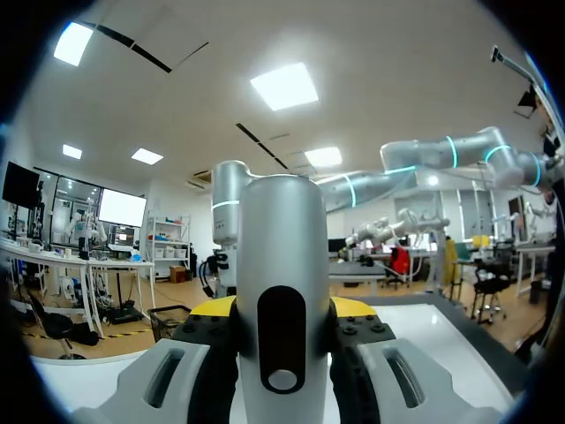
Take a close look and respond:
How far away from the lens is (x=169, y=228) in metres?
4.304

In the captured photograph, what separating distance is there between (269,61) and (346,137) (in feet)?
5.757

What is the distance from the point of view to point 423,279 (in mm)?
3502

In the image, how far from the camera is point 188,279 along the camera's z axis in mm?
4084

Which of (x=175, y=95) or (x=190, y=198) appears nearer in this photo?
(x=175, y=95)

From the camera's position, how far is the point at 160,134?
2272 mm

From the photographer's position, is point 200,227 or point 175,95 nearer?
point 175,95

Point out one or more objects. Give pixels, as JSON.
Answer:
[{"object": "probe", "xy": [283, 238]}]

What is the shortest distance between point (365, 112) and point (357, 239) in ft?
5.568

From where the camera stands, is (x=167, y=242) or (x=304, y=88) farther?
(x=167, y=242)

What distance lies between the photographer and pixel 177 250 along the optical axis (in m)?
4.240

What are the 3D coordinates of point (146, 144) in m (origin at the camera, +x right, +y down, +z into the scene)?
(-2.479, -1.315, 2.430)

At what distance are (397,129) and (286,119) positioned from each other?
1.691 metres

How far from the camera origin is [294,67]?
1352 millimetres

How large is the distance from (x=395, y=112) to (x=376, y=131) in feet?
1.678

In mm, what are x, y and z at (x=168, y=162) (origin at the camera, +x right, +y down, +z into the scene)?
(-2489, -1167, 3223)

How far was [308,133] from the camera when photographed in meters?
2.639

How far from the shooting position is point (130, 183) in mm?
3900
